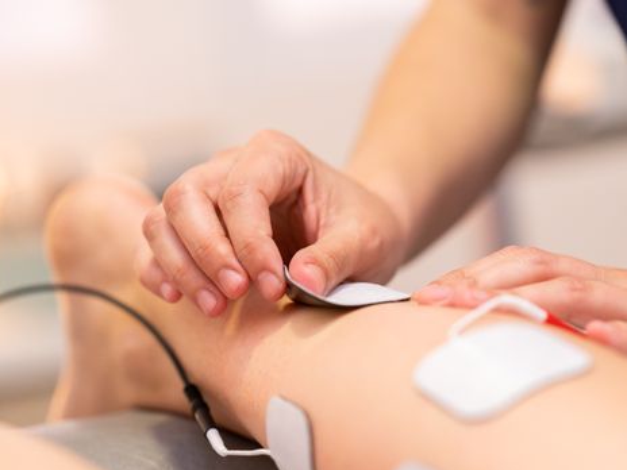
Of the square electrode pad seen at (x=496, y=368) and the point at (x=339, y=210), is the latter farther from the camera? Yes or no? yes
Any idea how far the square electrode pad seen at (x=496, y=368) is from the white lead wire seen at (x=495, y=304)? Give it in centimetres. The vector from the square electrode pad seen at (x=496, y=368) to the white lead wire seen at (x=495, y=304) has a length of 3.7 centimeters.
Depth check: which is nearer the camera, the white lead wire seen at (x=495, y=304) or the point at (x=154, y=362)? Of the white lead wire seen at (x=495, y=304) and the point at (x=154, y=362), the shallower in depth is the white lead wire seen at (x=495, y=304).
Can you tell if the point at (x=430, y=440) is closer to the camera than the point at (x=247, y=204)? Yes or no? yes
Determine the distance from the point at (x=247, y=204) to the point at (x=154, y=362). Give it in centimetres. The straight-line distance between the point at (x=247, y=204) and the point at (x=154, y=362) is 11.9 centimeters.
